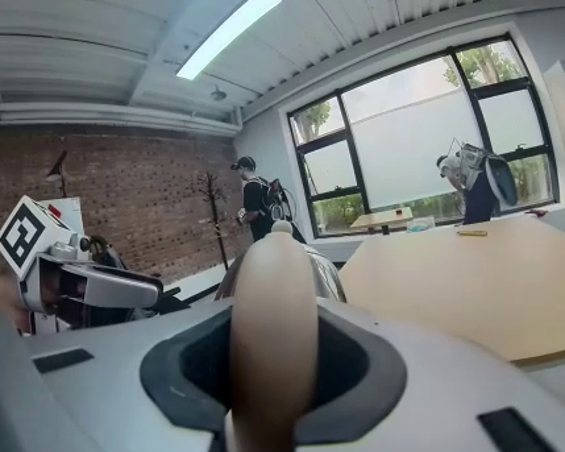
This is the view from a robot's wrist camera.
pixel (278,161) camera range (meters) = 2.96
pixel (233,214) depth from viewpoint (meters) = 3.24
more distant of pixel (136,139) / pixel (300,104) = pixel (300,104)
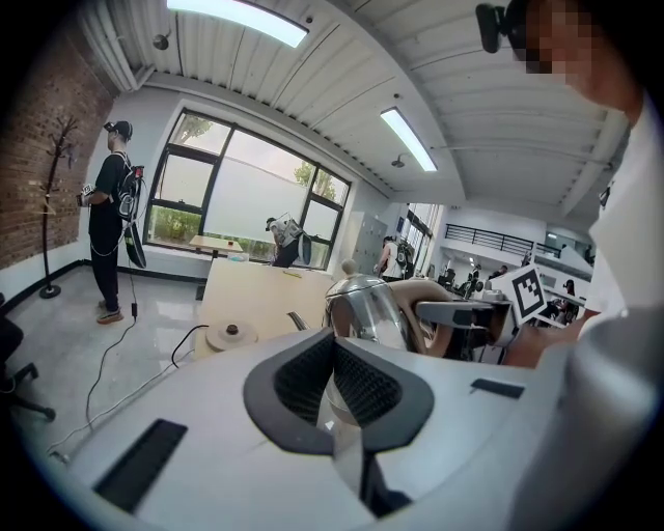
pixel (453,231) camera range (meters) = 5.19
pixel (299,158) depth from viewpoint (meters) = 2.56
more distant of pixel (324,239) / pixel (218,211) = pixel (324,239)
